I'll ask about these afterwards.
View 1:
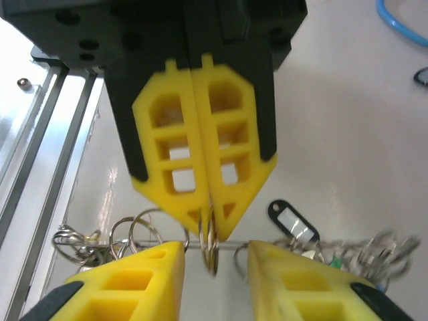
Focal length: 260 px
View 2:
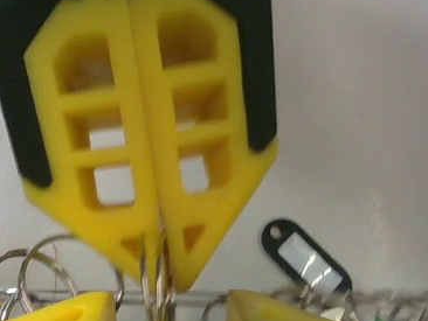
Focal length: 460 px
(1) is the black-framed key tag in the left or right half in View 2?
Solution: right
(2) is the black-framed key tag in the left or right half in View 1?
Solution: right
